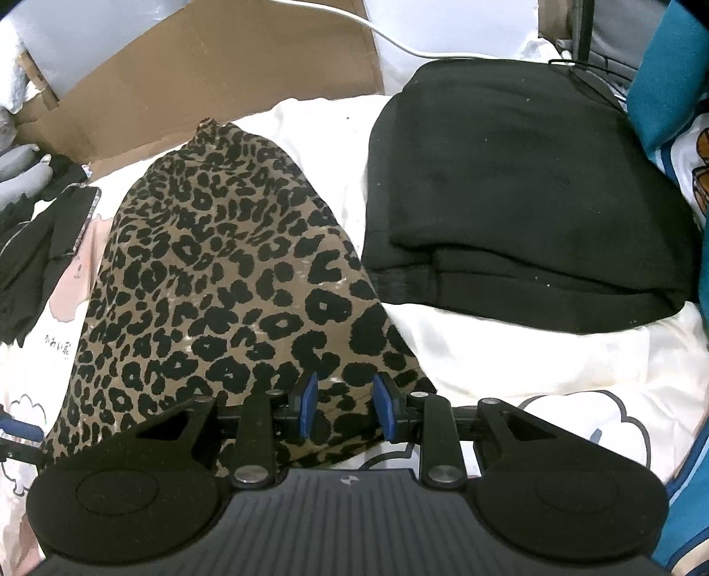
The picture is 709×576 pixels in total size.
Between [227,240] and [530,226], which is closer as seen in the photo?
[530,226]

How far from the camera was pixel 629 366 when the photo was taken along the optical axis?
16.5 cm

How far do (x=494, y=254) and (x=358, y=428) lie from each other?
0.138 m

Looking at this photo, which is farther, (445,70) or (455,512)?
(445,70)

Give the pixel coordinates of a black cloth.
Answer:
(84, 217)

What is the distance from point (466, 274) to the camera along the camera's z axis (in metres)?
0.210

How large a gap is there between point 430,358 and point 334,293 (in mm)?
76

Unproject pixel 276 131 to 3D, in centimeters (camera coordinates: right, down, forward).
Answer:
(-8.9, -20.3, 35.5)

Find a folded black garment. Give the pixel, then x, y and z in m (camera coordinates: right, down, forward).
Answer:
[523,191], at (0.125, -0.081, 0.211)

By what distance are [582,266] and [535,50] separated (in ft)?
1.032

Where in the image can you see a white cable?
(428,55)

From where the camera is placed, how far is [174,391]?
0.722 ft

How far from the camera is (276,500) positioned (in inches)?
1.99

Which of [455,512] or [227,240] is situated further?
[227,240]

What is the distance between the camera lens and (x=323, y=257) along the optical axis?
23.3 cm

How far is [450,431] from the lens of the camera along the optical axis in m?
0.075

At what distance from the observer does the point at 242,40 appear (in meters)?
0.353

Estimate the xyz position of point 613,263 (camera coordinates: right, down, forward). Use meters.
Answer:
(0.177, -0.026, 0.174)

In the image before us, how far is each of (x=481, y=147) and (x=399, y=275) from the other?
12.8cm

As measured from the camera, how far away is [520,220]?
20.4cm
